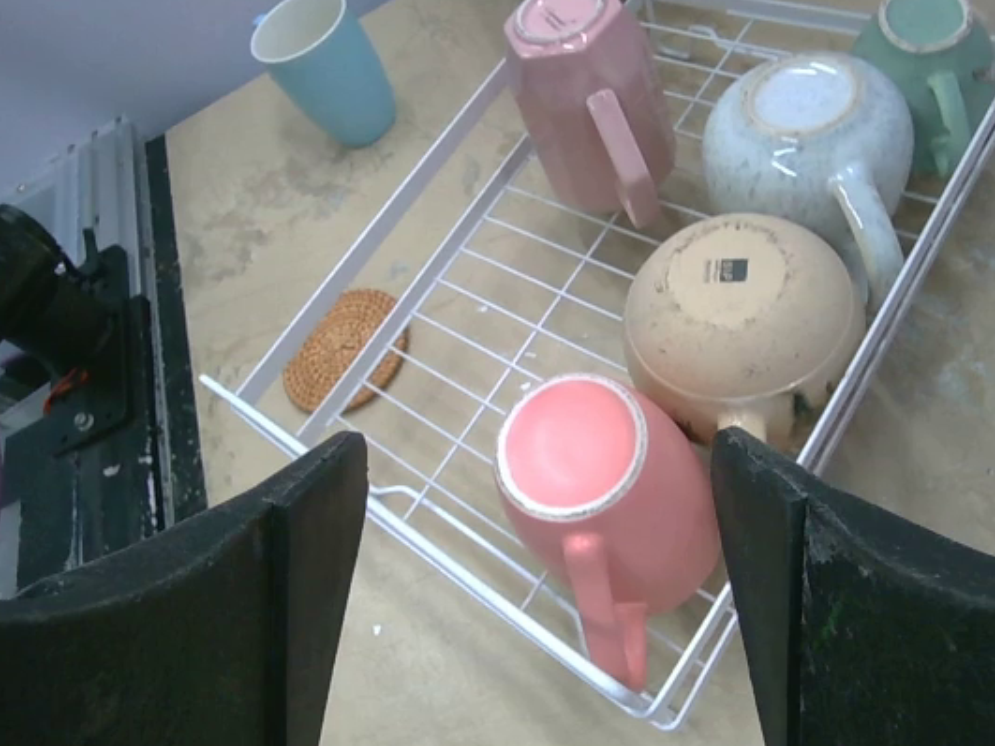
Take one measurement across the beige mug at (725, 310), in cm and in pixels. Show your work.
Physical size: about 9.0 cm
Edges: (656, 250), (827, 397)
Size in the image = sqrt((827 - 656)^2 + (397 - 250)^2) = 225 px
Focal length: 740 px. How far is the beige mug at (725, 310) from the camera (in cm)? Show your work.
Distance = focal length * physical size / size in the image = 740 * 9.0 / 225 = 29.6 cm
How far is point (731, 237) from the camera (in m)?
0.297
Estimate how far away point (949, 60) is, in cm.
35.0
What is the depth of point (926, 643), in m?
0.066
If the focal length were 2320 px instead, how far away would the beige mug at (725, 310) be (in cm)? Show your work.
Distance = focal length * physical size / size in the image = 2320 * 9.0 / 225 = 92.8 cm
